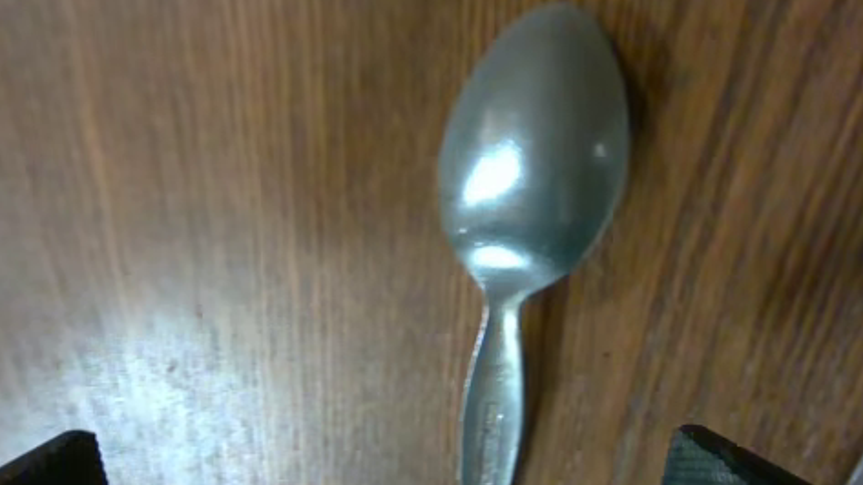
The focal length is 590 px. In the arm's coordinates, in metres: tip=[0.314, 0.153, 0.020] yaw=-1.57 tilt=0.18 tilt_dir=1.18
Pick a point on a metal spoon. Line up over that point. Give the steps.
Metal spoon: at (535, 155)
Where the gripper would land: (407, 360)
Gap right in the picture ≈ 0.020 m
Gap up in the picture ≈ 0.047 m
Picture right, in the arm's axes = (cos(yaw), sin(yaw)) = (cos(-1.57), sin(-1.57)) = (0.001, -1.000)
Picture up, in the arm's axes = (-sin(yaw), cos(yaw)) = (1.000, 0.001)
Move = gap right × picture right + gap up × picture up = 0.020 × (0.001, -1.000) + 0.047 × (1.000, 0.001) = (0.047, -0.020) m
Target = tip + move = (0.314, 0.153) + (0.047, -0.020) = (0.361, 0.133) m
Distance to move = √(0.047² + (-0.020)²) = 0.051 m
Lined up before moving (within 0.02 m)? 0.051 ≥ 0.02, so no
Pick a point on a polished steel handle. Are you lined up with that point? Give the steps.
Polished steel handle: at (493, 402)
Where the gripper would land: (407, 360)
Gap right in the picture ≈ 0.017 m
Gap up in the picture ≈ -0.001 m
Picture right, in the arm's axes = (cos(yaw), sin(yaw)) = (cos(-1.57), sin(-1.57)) = (0.001, -1.000)
Picture up, in the arm's axes = (-sin(yaw), cos(yaw)) = (1.000, 0.001)
Move = gap right × picture right + gap up × picture up = 0.017 × (0.001, -1.000) + (-0.001) × (1.000, 0.001) = (-0.001, -0.017) m
Target = tip + move = (0.314, 0.153) + (-0.001, -0.017) = (0.313, 0.136) m
Distance to move = √((-0.001)² + (-0.017)²) = 0.017 m
Lined up (within 0.02 m)? 0.017 < 0.02, so yes
